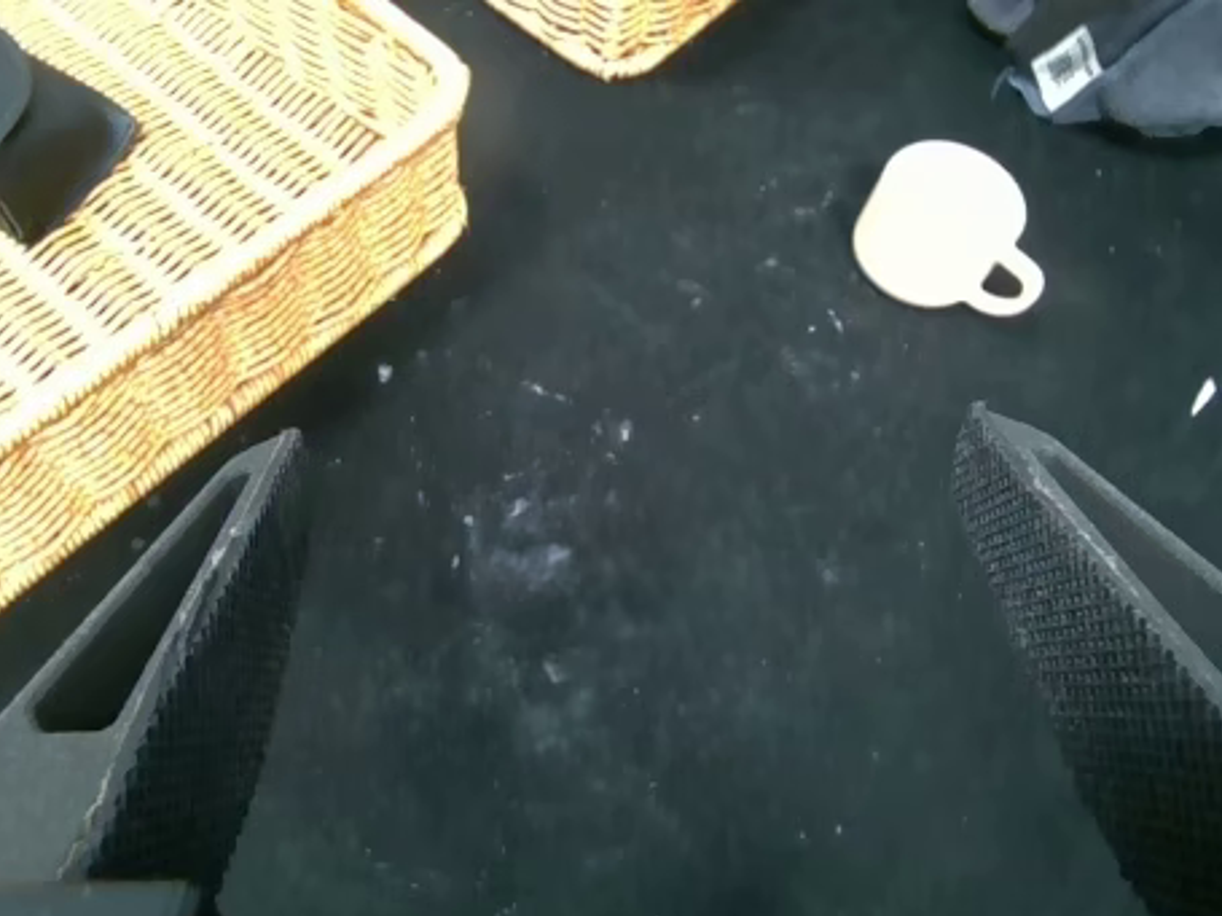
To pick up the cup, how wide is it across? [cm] Approximately 6.0 centimeters
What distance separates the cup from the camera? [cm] Approximately 32.7 centimeters
